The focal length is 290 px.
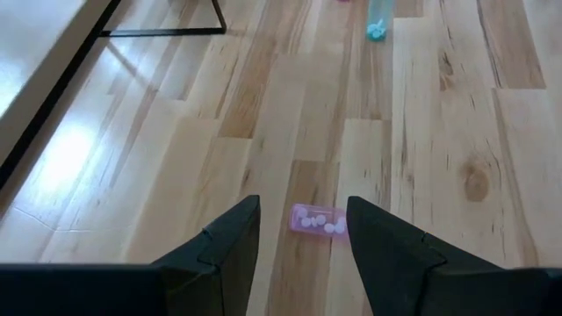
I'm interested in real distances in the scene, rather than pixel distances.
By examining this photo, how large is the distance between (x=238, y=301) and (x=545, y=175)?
268 millimetres

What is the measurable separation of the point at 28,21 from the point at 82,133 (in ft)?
0.589

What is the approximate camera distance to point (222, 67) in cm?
34.1

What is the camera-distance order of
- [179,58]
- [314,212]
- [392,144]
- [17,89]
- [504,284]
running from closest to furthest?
[504,284] < [17,89] < [314,212] < [392,144] < [179,58]

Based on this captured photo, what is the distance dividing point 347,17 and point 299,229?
264 mm

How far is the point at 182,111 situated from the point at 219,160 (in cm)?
8.4

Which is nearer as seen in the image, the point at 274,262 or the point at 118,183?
the point at 274,262

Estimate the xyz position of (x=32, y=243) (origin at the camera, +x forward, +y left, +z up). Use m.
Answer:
(0.275, 0.244, -0.081)

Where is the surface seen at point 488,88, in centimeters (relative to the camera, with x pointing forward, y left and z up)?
(26.7, -19.5, 6.9)

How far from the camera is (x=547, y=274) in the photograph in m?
0.037

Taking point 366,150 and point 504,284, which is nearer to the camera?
point 504,284

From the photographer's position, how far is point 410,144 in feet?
0.836

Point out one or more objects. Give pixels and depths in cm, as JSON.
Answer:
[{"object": "tabletop", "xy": [70, 158], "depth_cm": 31.7}]

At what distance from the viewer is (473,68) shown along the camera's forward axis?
279 mm

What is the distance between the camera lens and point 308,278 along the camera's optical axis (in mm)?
220

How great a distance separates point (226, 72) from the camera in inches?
13.22

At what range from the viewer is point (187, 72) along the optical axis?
0.347 m

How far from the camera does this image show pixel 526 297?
0.128 feet
